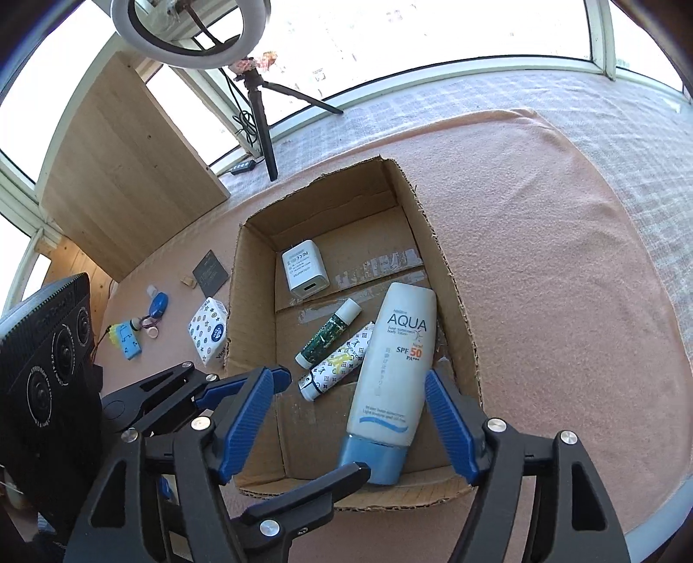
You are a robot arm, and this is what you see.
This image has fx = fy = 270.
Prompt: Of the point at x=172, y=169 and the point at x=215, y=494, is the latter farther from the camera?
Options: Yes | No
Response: No

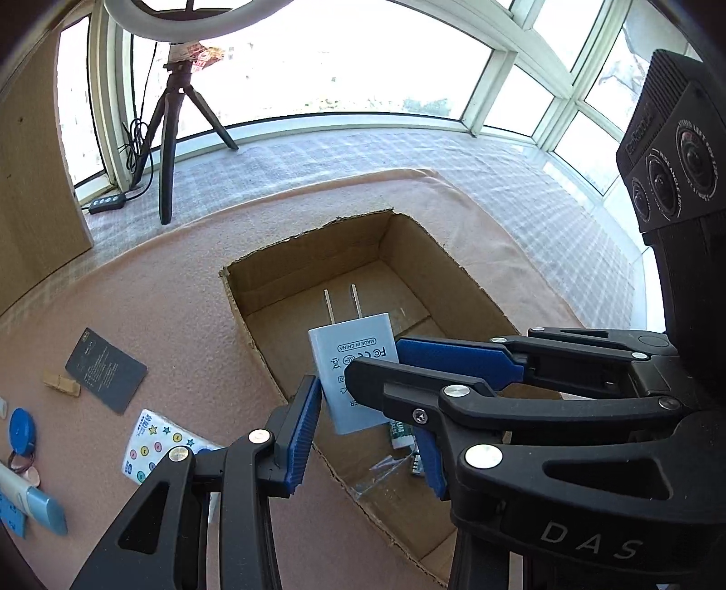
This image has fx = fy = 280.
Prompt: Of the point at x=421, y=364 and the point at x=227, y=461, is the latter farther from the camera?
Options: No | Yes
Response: No

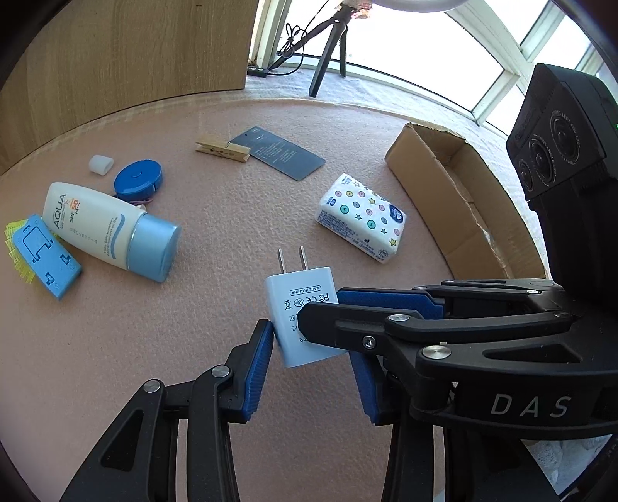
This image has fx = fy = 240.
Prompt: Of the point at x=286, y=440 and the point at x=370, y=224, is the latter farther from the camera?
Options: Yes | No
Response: Yes

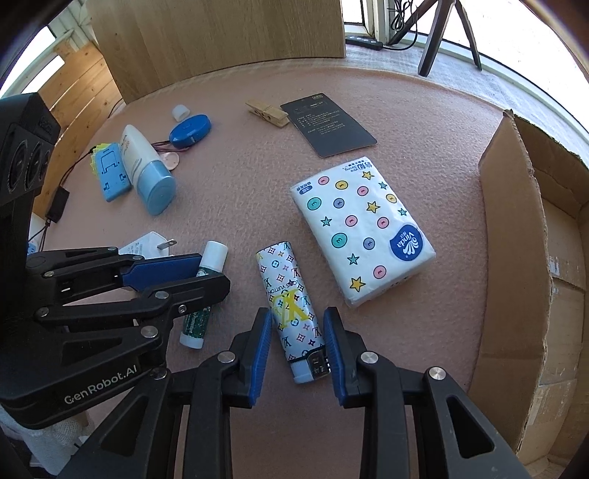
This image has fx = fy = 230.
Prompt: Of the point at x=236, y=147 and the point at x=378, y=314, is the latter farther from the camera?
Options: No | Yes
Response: No

